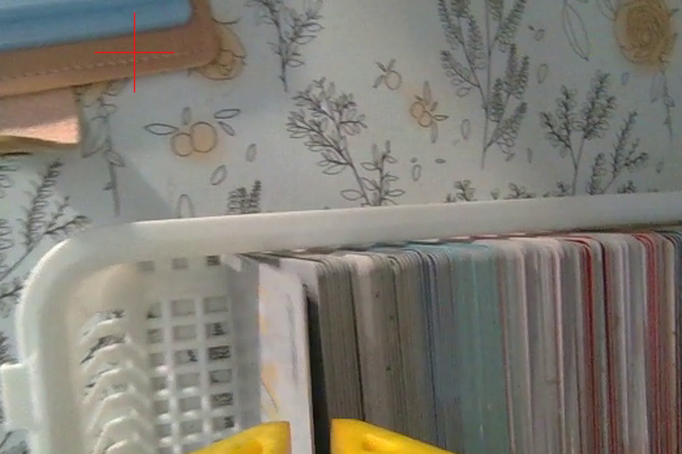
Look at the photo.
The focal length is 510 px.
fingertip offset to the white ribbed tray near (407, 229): 24 millimetres right, 24 millimetres up, 45 millimetres forward
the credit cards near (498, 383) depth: 117 millimetres
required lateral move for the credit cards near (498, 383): Right
